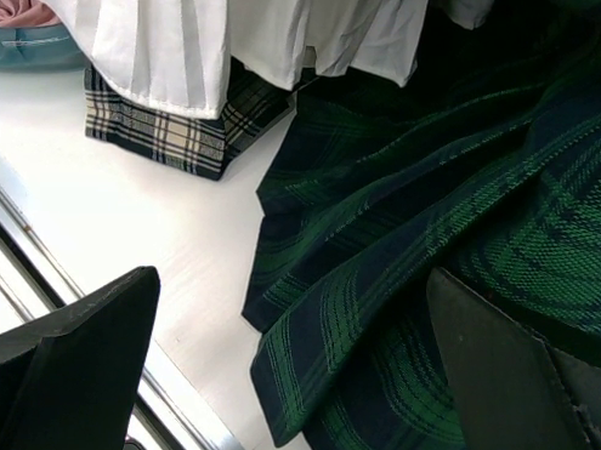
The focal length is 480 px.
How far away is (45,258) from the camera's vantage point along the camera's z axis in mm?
361

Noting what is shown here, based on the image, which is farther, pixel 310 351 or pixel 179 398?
pixel 179 398

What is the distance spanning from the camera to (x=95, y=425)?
0.104 meters

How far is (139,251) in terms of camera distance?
37.3 cm

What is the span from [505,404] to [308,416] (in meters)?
0.164

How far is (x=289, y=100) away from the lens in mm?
417

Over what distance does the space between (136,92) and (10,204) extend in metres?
0.210

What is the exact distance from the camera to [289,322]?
251 millimetres

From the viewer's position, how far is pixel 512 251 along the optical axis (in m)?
0.123

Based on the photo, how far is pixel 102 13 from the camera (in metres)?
0.199

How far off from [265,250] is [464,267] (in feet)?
0.794

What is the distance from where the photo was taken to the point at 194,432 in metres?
0.345

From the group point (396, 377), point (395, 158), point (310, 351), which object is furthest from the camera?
point (395, 158)

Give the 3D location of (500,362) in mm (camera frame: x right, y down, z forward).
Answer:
(41, 28, 97)

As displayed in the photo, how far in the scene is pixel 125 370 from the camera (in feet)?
0.399

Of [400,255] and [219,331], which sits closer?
[400,255]

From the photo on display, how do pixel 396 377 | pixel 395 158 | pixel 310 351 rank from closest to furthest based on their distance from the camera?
pixel 396 377 < pixel 310 351 < pixel 395 158

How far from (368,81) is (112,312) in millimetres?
315

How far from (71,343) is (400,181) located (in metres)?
0.156

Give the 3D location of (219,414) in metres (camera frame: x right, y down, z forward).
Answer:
(-0.060, 0.139, 0.351)

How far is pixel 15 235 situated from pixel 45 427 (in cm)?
33.0

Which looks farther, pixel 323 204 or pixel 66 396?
pixel 323 204

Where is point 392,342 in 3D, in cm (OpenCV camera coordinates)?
(3.5, 4.5, 18.2)
